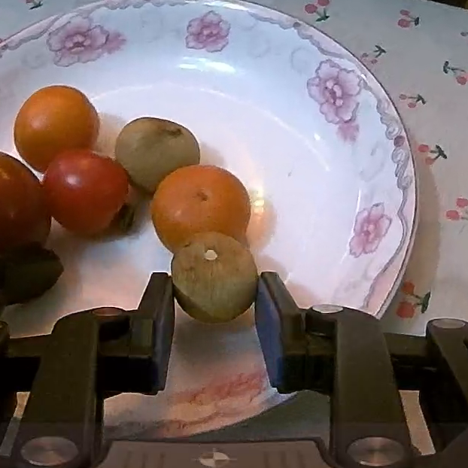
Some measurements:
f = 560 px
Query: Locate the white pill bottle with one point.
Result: I can't answer that: there isn't a white pill bottle in the photo.
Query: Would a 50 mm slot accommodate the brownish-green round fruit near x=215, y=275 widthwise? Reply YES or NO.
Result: YES
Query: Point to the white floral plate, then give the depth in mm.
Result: x=287, y=90, 221 mm
